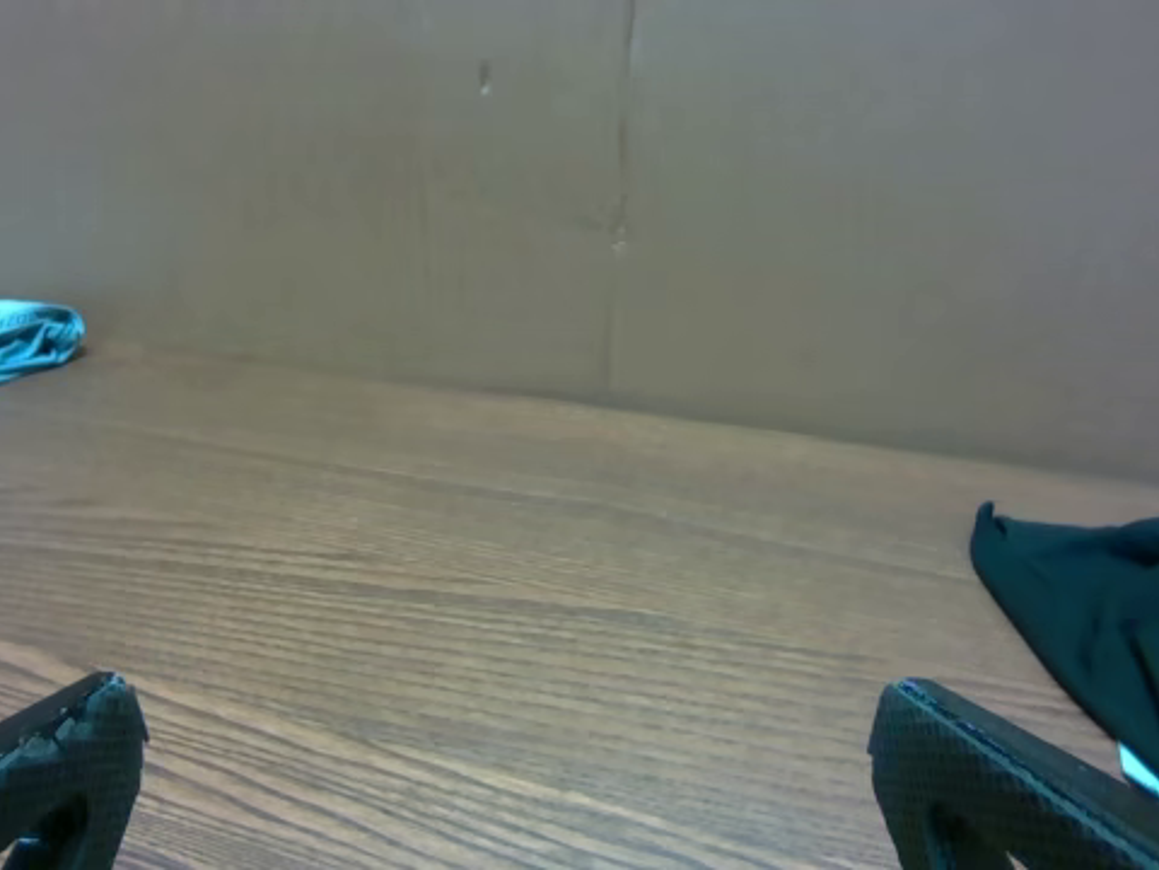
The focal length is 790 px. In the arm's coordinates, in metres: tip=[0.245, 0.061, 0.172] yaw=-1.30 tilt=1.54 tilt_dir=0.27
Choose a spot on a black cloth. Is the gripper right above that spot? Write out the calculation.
Black cloth: pixel (1143, 602)
Where the gripper would land: below the image
Offset right in the image: about 0.329 m
Offset up in the image: about 0.247 m
Image right, in the arm's axes = (cos(yaw), sin(yaw)) = (cos(-1.30), sin(-1.30)) = (0.267, -0.964)
Image up, in the arm's axes = (-sin(yaw), cos(yaw)) = (0.964, 0.267)
Move = offset right * image right + offset up * image up = 0.329 * (0.267, -0.964) + 0.247 * (0.964, 0.267) = (0.326, -0.251) m
New position = tip + move = (0.245, 0.061) + (0.326, -0.251) = (0.571, -0.190) m
Distance to move = sqrt(0.326^2 + (-0.251)^2) = 0.411 m
Lined up (within 0.02 m)? 0.411 >= 0.02, so no
